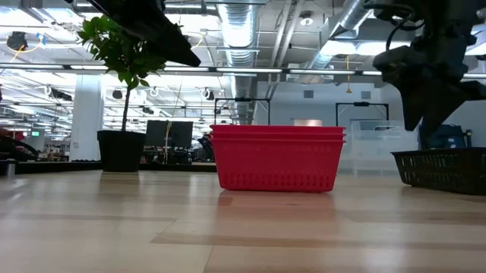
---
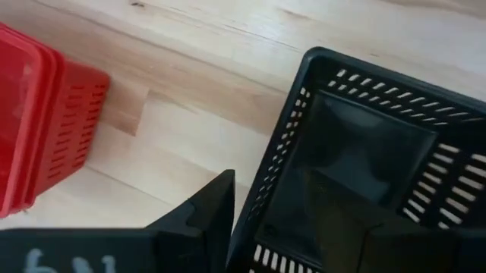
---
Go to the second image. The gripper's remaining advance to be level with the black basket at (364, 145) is 2.5 inches.
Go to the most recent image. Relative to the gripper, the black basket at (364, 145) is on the right.
